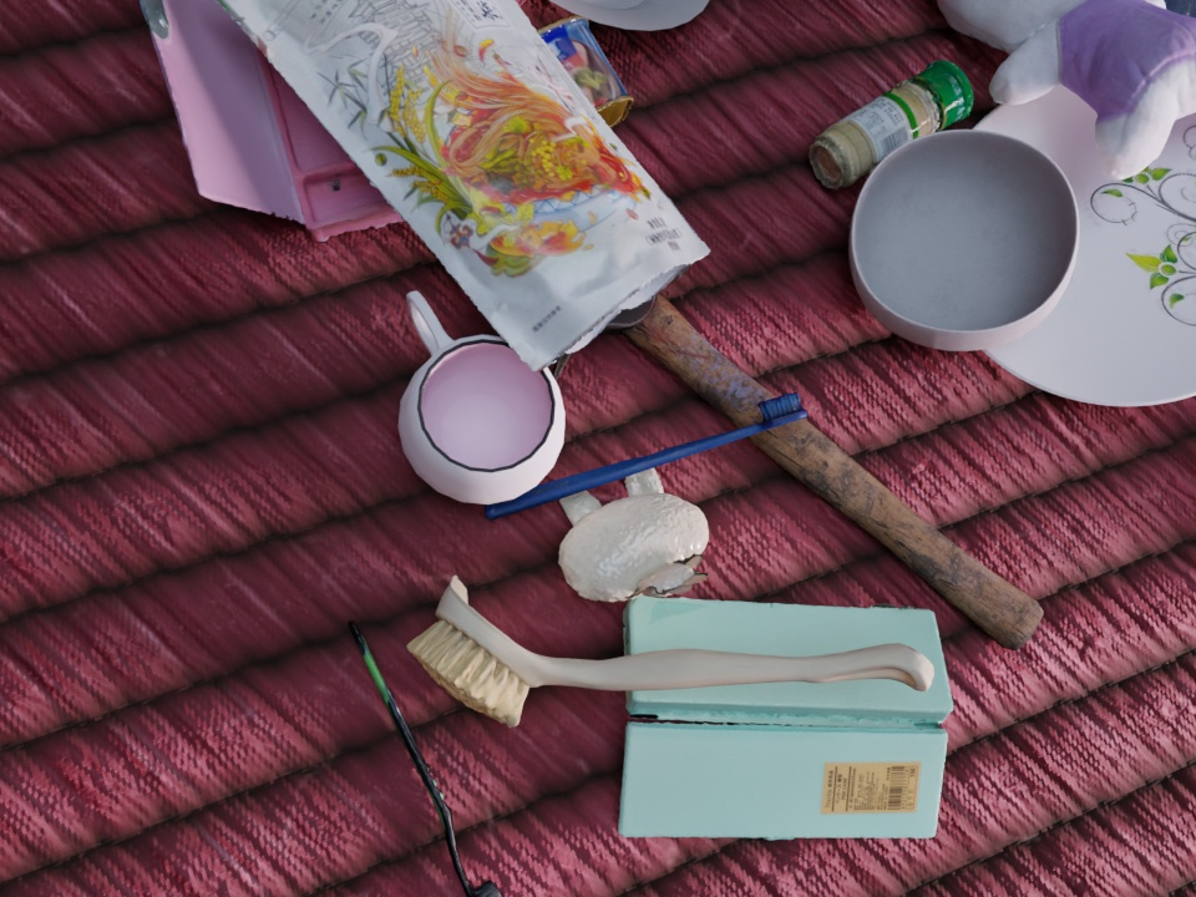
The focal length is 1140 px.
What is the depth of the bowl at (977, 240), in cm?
69.6
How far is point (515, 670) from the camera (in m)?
0.559
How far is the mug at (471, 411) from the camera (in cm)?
62.4
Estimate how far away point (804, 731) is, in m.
0.615
